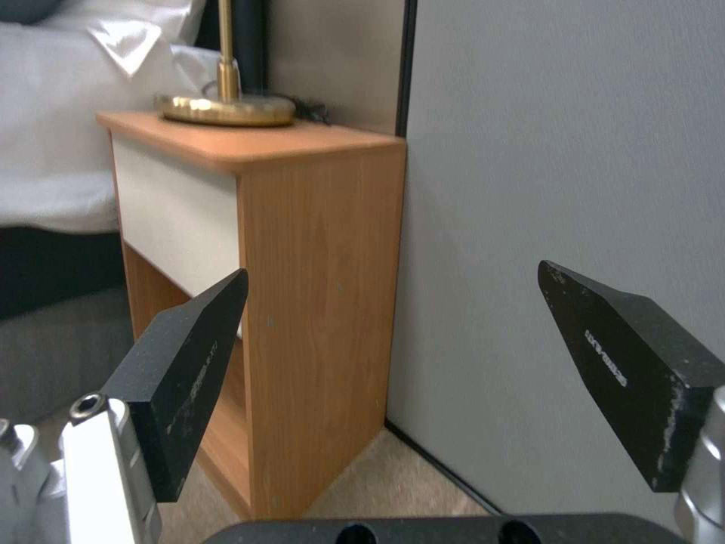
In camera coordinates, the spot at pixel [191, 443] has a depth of 0.092 m.
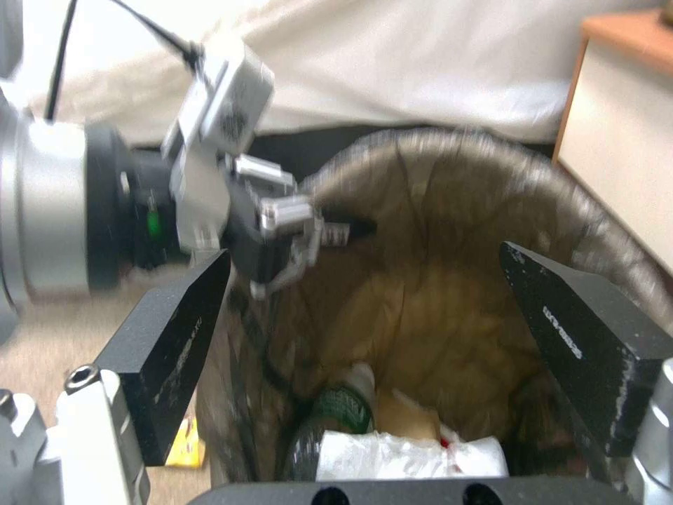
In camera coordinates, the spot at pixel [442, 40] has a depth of 0.460 m.
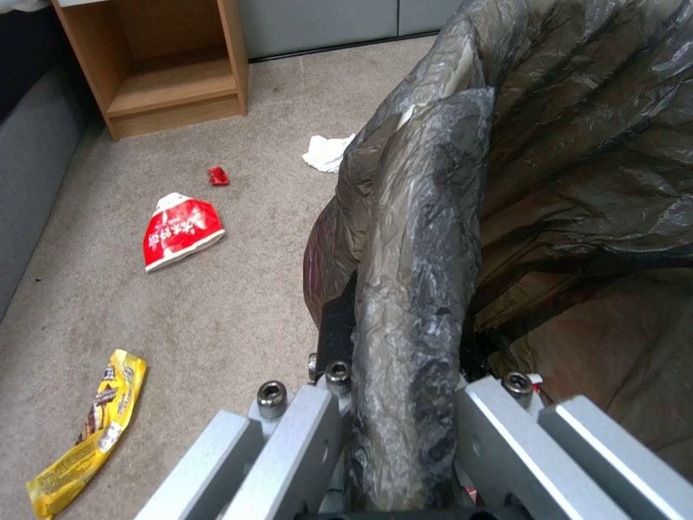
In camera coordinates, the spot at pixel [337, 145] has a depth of 0.900 m.
